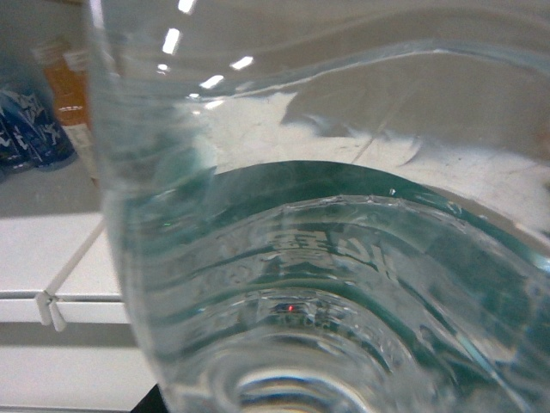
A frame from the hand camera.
(1) From where this photo was taken, how far away is point (23, 154)? Round it. Say it as you would aloud.
Solution: twenty-three inches
(2) From where this photo was taken, how far away is point (28, 140)? Round it. Say it as you would aloud.
Solution: twenty-two inches
(3) From where this photo was taken, how far away is point (7, 290)? Round it. Say it as you would aloud.
Solution: fifteen inches
(4) From where this photo was taken, how far away is point (51, 278)? Round it. Say it as you would aloud.
Solution: fifteen inches
